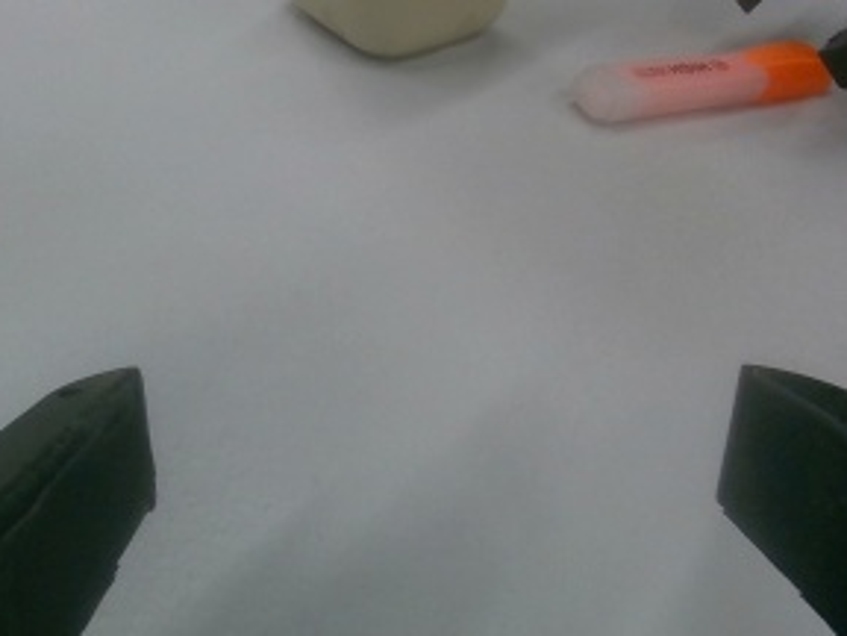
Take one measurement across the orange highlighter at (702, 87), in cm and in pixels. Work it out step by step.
Actual size ≈ 2.0 cm
Edges: (698, 58), (705, 108)
Size in pixels = sqrt((705 - 698)^2 + (108 - 58)^2) = 50 px
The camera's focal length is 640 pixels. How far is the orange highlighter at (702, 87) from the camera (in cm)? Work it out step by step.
Distance from the camera = focal length * actual size / size in pixels = 640 * 2.0 / 50 = 25.6 cm
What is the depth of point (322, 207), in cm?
20.4
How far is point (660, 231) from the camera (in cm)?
21.0
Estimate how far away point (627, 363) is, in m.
0.173
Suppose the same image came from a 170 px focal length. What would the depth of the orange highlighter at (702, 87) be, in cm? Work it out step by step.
Distance from the camera = focal length * actual size / size in pixels = 170 * 2.0 / 50 = 6.8 cm
